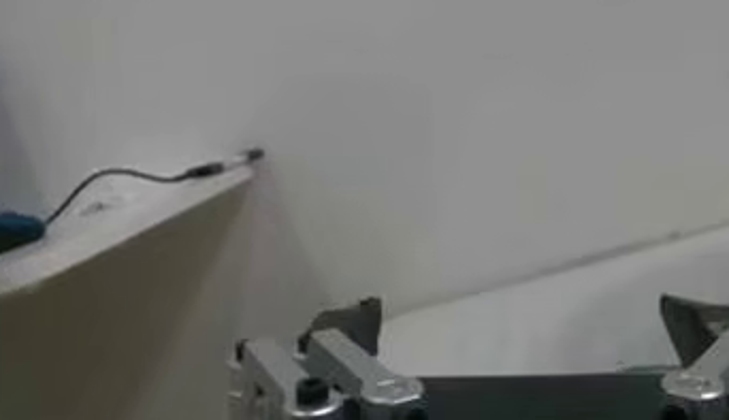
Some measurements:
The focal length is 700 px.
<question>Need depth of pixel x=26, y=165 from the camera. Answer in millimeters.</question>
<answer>899</answer>
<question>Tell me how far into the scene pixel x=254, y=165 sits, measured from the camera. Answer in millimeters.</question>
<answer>815</answer>
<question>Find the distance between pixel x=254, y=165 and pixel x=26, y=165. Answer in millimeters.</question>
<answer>285</answer>
